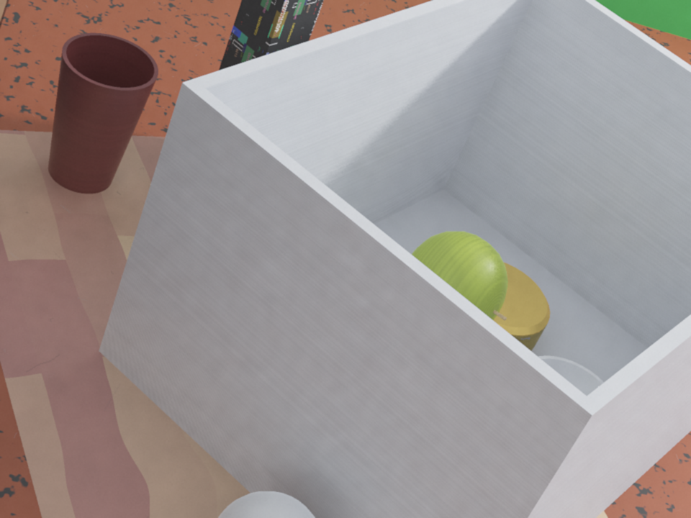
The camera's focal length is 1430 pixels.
- line length the point at x=88, y=203 to the cup at pixel x=97, y=108: 0.084 m
- estimated depth of the point at x=255, y=175: 0.809 m
- the point at x=77, y=28 → the point at x=476, y=300 length: 0.466 m
- depth gap the point at x=466, y=209 vs the cup at pixel x=97, y=108: 0.204 m
- less depth (the point at x=77, y=28 vs the point at x=476, y=300): the point at x=476, y=300
